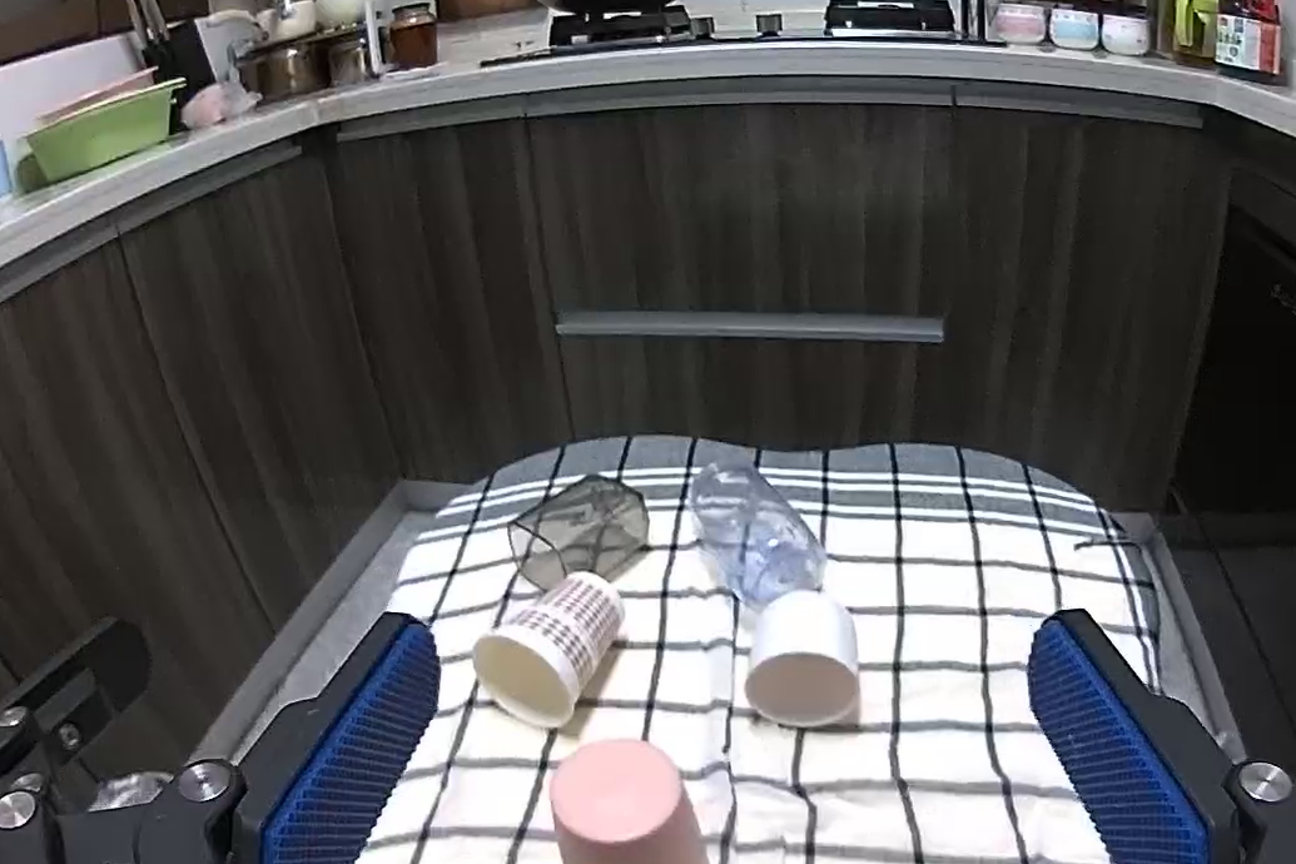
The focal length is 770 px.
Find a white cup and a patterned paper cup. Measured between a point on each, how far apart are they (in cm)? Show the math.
White cup: pixel (804, 656), depth ≈ 41.9 cm
Patterned paper cup: pixel (550, 648), depth ≈ 43.1 cm
Offset across the image ≈ 14.8 cm
Depth offset = 43.1 − 41.9 = 1.2 cm
Straight-line distance = √(offset across the image² + depth offset²) = √(14.8² + 1.2²) = 14.8 cm
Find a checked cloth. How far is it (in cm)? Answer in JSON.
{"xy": [948, 860], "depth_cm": 35.1}
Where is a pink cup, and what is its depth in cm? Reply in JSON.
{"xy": [631, 848], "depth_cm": 27.7}
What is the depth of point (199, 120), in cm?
115.0
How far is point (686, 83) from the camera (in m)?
0.973
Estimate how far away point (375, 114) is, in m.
1.048
